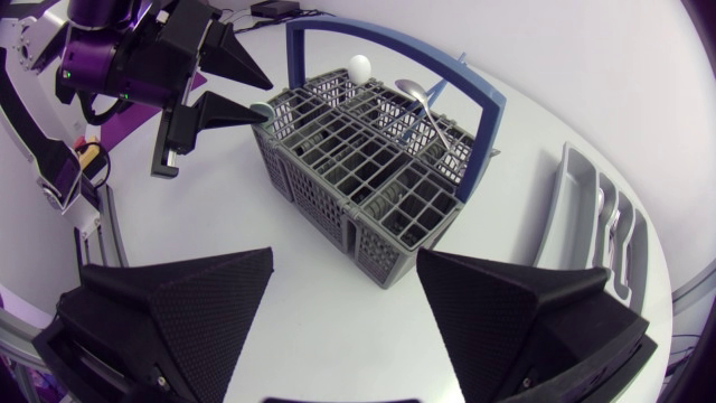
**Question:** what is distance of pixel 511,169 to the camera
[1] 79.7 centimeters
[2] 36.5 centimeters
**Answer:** [2] 36.5 centimeters

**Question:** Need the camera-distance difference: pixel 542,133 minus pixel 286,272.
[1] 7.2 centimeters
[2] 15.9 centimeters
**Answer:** [2] 15.9 centimeters

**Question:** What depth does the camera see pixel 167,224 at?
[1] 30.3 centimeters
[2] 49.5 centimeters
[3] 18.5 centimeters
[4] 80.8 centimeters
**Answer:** [1] 30.3 centimeters

